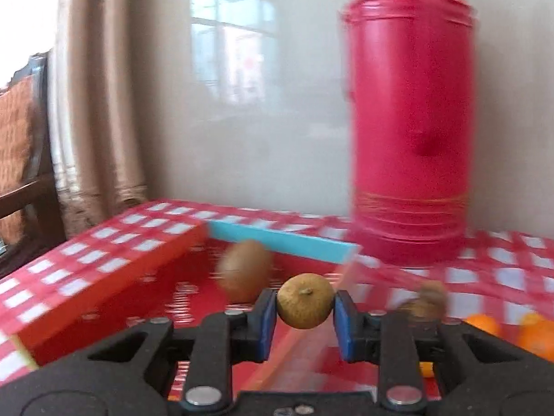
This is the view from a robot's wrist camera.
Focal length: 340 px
As seen in the photo, which lies farther from the camera: the red box or the pink flask?

The pink flask is the more distant one.

Can you tell whether the small round fruit is broader than 0.008m? (Y/N)

Y

